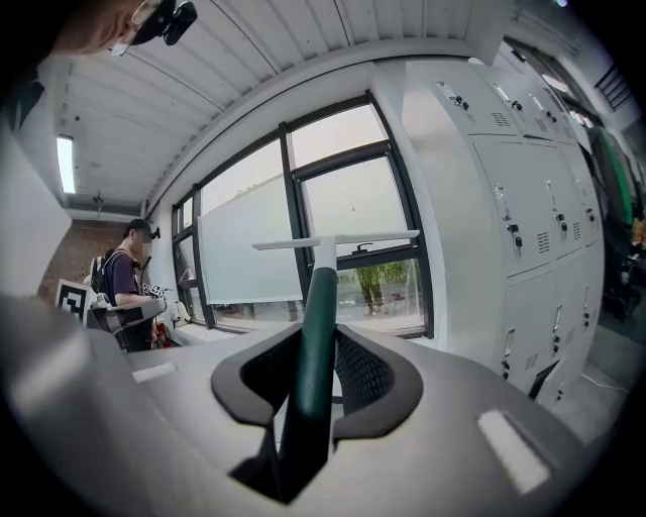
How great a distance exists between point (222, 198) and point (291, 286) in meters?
1.433

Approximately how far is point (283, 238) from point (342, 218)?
1.791 feet

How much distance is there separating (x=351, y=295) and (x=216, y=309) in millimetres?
1816

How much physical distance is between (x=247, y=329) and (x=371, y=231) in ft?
5.411

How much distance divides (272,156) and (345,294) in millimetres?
1553

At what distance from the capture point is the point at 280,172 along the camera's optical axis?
1.351 meters

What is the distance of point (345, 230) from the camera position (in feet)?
3.845

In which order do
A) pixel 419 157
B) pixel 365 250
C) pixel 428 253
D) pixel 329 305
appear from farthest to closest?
pixel 365 250
pixel 428 253
pixel 419 157
pixel 329 305

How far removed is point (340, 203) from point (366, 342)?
3.950ft

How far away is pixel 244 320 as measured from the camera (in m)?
1.590

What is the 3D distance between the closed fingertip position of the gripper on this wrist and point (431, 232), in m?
0.917

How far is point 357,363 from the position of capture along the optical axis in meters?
0.074

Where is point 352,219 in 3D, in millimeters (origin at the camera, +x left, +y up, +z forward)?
(-228, 269, 1153)

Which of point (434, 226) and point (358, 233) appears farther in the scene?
point (358, 233)

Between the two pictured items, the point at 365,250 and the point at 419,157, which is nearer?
the point at 419,157

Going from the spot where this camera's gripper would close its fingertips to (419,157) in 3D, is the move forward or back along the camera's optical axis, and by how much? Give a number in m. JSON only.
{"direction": "forward", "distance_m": 0.547}

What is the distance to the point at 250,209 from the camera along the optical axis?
1467 millimetres

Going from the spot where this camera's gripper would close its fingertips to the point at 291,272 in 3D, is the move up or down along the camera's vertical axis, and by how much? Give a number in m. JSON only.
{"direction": "down", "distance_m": 0.100}

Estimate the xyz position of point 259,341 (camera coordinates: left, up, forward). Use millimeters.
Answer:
(33, -46, 71)

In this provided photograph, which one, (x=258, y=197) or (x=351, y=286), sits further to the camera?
(x=258, y=197)

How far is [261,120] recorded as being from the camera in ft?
3.933

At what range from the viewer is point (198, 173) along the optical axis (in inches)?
64.67

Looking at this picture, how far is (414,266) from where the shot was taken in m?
1.058

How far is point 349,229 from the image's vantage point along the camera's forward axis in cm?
116.1

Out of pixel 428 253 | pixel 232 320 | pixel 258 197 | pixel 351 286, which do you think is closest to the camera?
pixel 428 253

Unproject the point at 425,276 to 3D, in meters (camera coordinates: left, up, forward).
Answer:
(-0.683, -0.147, 0.907)

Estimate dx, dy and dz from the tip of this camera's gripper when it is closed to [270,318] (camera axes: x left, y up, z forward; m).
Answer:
(0.541, -0.608, 1.349)
